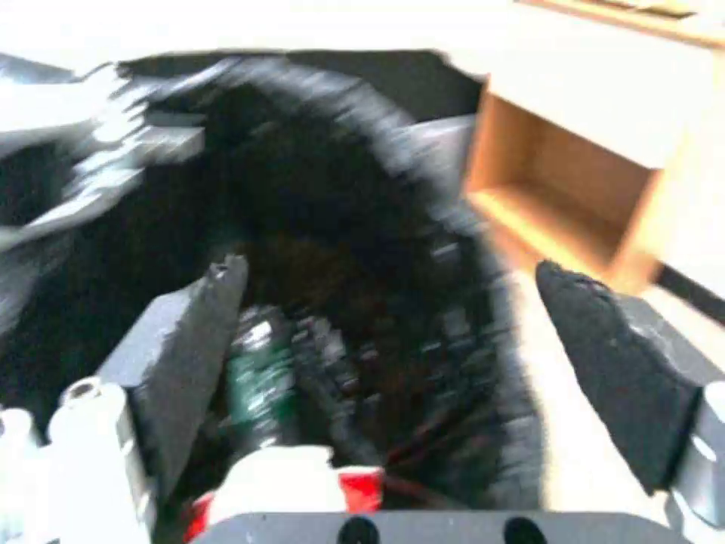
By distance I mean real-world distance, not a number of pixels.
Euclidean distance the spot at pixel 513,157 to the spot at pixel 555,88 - 253 mm
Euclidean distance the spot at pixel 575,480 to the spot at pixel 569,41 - 591 mm
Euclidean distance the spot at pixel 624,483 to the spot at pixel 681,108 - 457 mm
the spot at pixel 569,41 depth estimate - 695 mm
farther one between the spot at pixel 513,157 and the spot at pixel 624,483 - The spot at pixel 513,157
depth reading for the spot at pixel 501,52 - 808 mm
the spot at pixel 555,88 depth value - 733 mm
